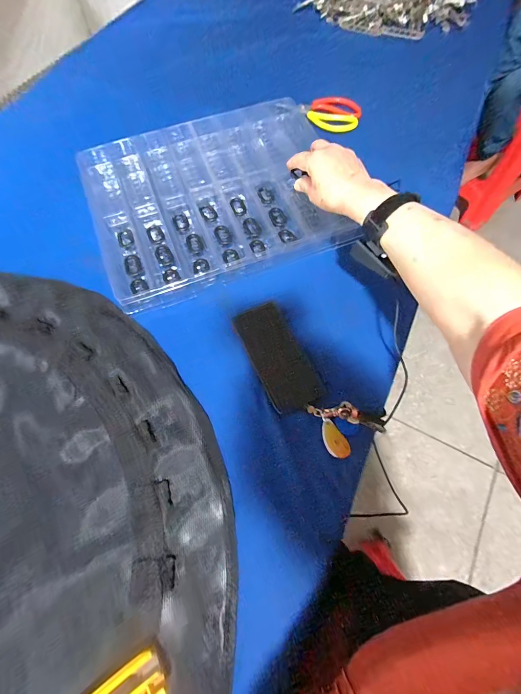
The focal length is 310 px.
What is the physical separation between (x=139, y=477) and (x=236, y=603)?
181 mm

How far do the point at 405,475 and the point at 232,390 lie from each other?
90.0cm

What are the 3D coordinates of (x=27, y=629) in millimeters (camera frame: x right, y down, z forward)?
(-255, 311, 339)

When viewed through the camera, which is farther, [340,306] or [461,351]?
[340,306]

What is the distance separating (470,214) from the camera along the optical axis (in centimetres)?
142.7

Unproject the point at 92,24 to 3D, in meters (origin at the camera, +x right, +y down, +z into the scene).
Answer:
(-0.947, -1.824, 1.743)

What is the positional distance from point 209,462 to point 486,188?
5.304ft

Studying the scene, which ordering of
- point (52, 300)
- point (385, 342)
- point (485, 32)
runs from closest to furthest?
1. point (385, 342)
2. point (52, 300)
3. point (485, 32)

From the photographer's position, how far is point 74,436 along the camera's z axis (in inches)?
16.84

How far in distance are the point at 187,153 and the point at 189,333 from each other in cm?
37.1

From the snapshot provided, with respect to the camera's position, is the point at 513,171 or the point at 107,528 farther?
the point at 513,171

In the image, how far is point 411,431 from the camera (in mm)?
1105

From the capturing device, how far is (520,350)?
0.241m

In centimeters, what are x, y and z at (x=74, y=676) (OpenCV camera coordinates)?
(-19.4, 34.4, 32.2)

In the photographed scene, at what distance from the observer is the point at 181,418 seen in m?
0.425

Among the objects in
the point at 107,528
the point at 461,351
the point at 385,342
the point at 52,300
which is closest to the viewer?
the point at 461,351

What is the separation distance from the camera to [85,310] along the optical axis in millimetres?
501

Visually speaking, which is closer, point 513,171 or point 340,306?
point 340,306

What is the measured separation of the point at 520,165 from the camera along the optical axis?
129.3cm

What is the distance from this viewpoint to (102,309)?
1.629 feet

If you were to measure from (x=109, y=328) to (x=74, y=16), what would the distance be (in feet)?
7.580

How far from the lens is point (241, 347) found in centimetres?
46.3

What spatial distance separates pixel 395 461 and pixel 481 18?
52.80 inches
